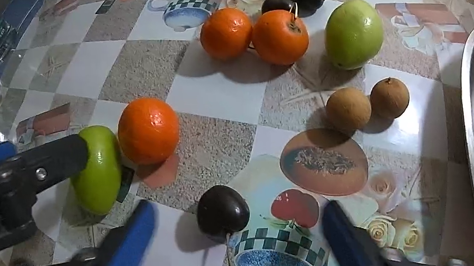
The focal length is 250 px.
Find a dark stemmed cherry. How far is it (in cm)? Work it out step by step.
Position in the image: (222, 214)
Edge pixels: (197, 225), (244, 198)
Size in the image = sqrt((244 - 197)**2 + (225 - 198)**2) = 54 px
Actual size ~ 2.8 cm
Depth = focal length * actual size / size in the image = 250 * 2.8 / 54 = 13.0 cm
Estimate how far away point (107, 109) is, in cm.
17.9
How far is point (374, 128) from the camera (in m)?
0.140
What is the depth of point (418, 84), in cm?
14.3
